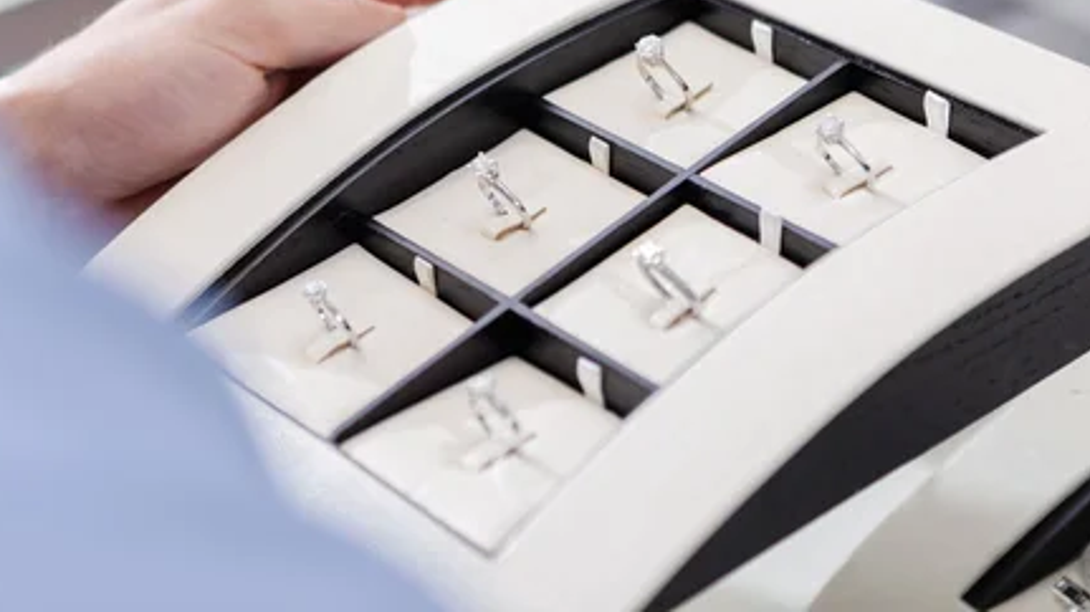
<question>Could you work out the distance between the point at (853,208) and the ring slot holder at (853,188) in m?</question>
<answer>0.007 m</answer>
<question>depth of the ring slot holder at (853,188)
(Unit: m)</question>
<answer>0.700 m</answer>
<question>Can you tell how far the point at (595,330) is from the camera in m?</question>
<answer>0.681 m</answer>
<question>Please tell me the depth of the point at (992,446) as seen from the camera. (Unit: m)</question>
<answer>0.688 m</answer>
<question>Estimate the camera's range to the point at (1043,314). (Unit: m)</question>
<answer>0.686 m</answer>
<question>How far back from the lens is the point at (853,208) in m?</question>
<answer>0.695 m</answer>
